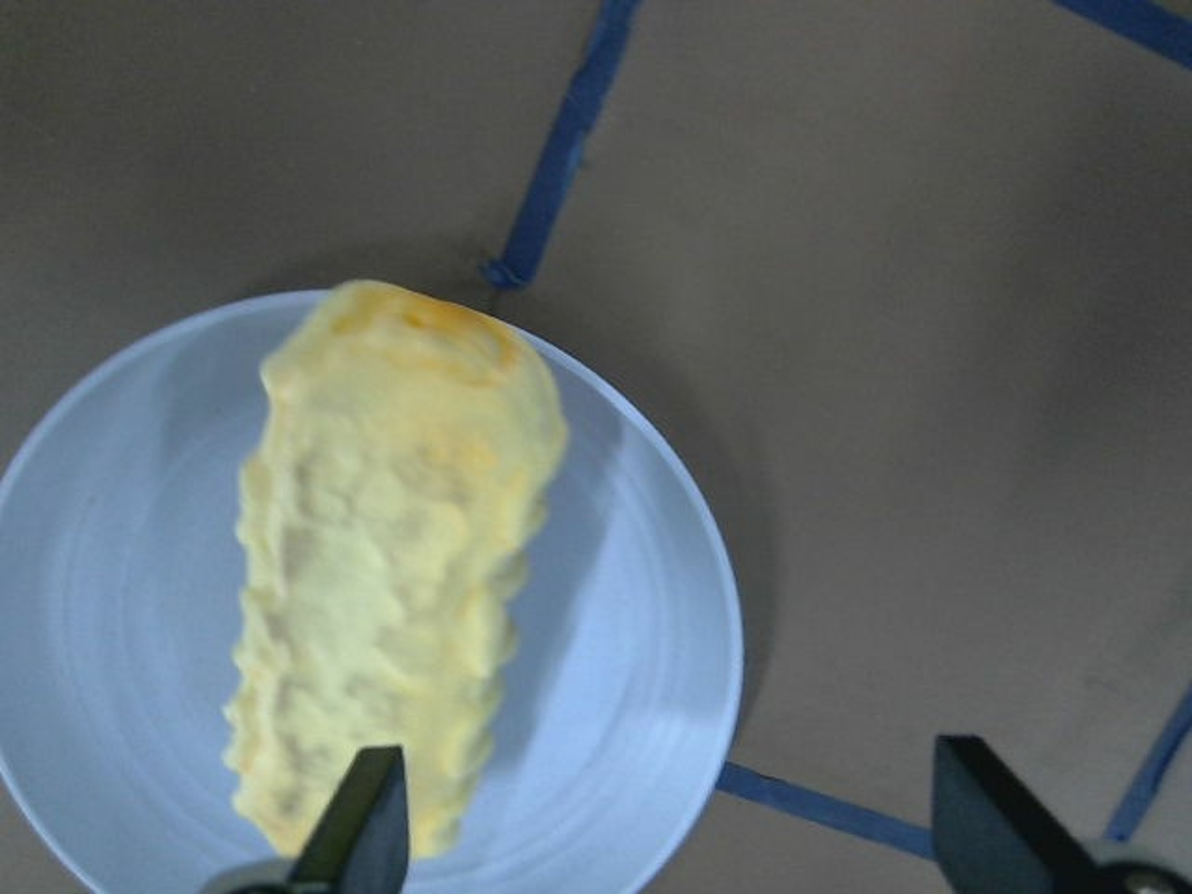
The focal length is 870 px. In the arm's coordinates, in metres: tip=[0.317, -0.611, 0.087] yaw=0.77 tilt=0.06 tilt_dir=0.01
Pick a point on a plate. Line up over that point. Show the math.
Plate: at (121, 563)
Spot straight below the gripper: (628, 599)
Gap right in the image ≈ -0.142 m
Gap up in the image ≈ 0.014 m
Image right, in the arm's axes = (cos(yaw), sin(yaw)) = (cos(0.77), sin(0.77)) = (0.718, 0.696)
Image up, in the arm's axes = (-sin(yaw), cos(yaw)) = (-0.696, 0.718)
Move = gap right × image right + gap up × image up = -0.142 × (0.718, 0.696) + 0.014 × (-0.696, 0.718) = (-0.112, -0.089) m
New position = tip + move = (0.317, -0.611) + (-0.112, -0.089) = (0.205, -0.700) m
Length of the move = √((-0.112)² + (-0.089)²) = 0.143 m
Lined up before the move (within 0.02 m)? 0.143 ≥ 0.02, so no
